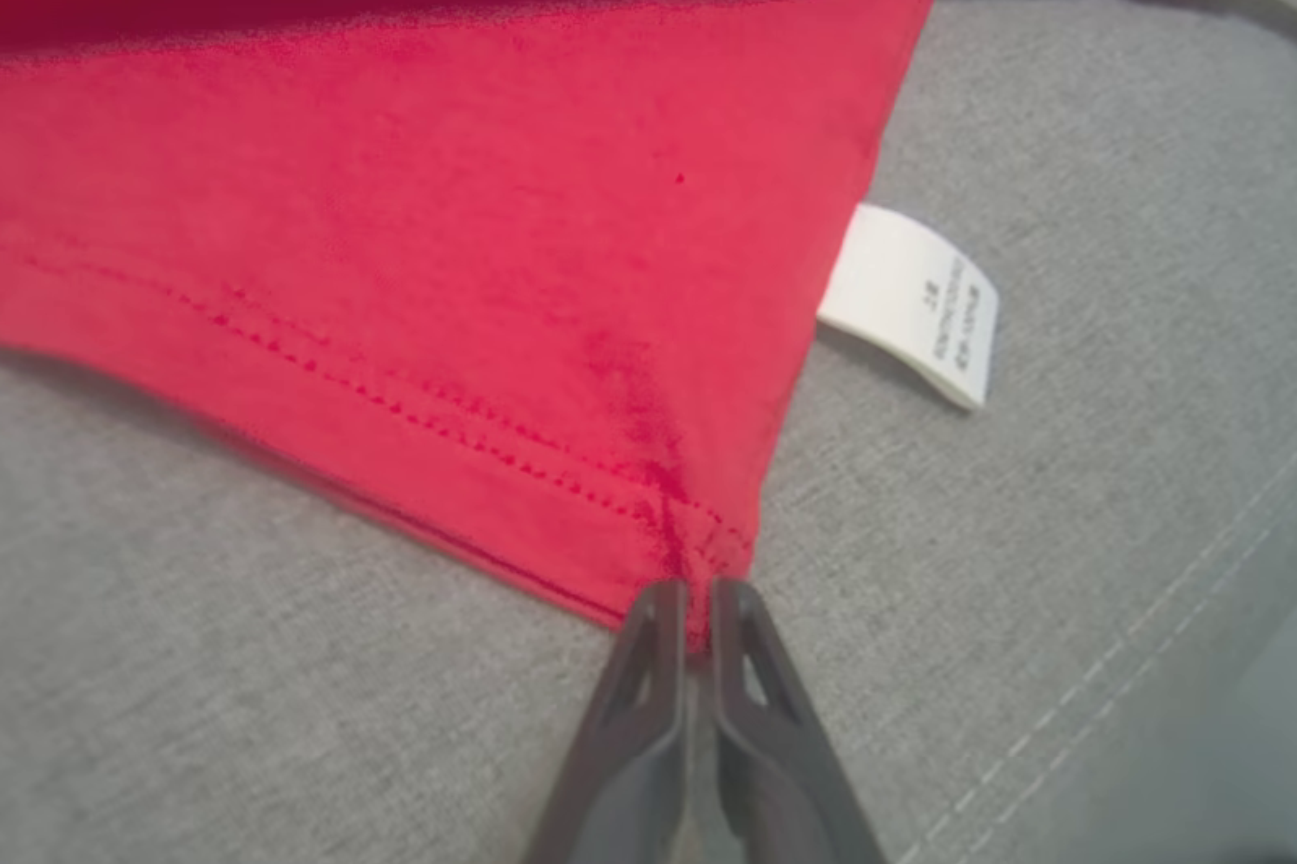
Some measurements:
- Quick check: width of the white care label at (917, 304)? Roughly is fine.
- About 3 cm.
- Where along the depth axis is the white care label at (917, 304), counting from the camera? Roughly is fine.
- Roughly 13 cm from the viewpoint.
